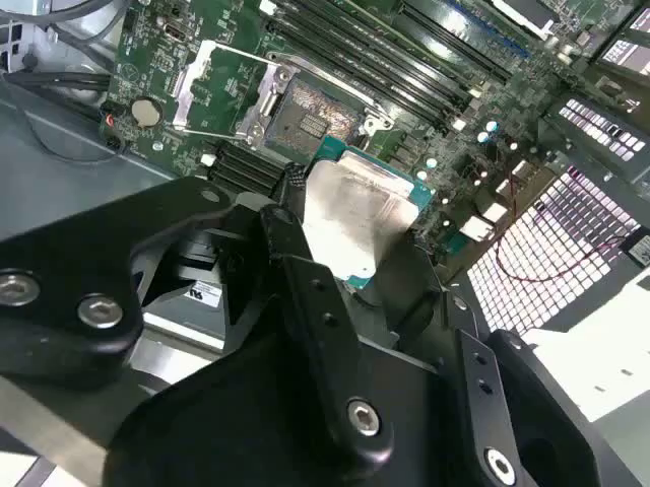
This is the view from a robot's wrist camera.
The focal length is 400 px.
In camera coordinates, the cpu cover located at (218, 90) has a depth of 28.8cm.
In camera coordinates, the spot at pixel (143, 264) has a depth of 8.2cm.
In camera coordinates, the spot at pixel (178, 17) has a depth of 26.1cm.
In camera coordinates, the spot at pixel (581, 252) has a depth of 23.8cm.
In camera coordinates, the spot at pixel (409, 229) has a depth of 15.2cm.
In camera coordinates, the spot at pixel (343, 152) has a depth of 13.5cm.
